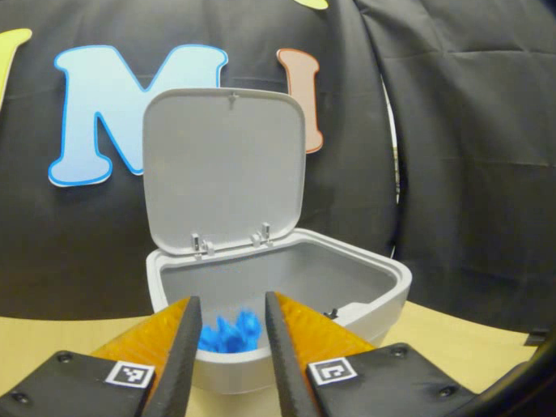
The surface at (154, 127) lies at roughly 0.237 m from the camera.
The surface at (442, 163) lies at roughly 0.791 m from the camera.
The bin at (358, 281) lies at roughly 0.278 m from the camera.
